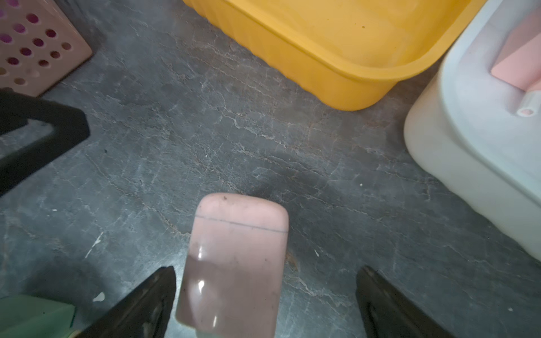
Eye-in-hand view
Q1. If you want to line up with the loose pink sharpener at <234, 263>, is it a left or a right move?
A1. Left.

